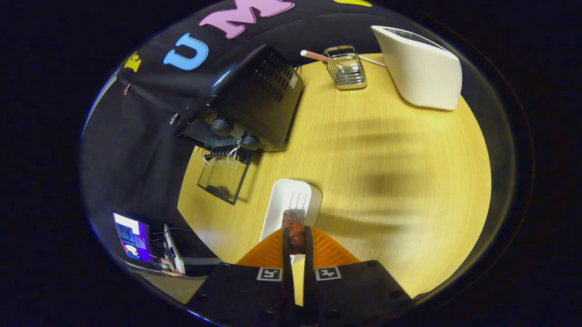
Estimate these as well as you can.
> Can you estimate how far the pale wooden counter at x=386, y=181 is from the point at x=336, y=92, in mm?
Best guess: 257 mm.
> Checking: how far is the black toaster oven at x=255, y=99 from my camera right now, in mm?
It's roughly 222 mm from the lens.
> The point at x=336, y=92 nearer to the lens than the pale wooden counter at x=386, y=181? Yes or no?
no
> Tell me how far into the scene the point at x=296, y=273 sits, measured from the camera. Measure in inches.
The point at x=296, y=273 sits about 8.0 in away.
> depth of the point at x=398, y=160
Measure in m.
I'd estimate 0.188 m.
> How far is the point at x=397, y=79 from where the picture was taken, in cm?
Close to 19.0 cm.
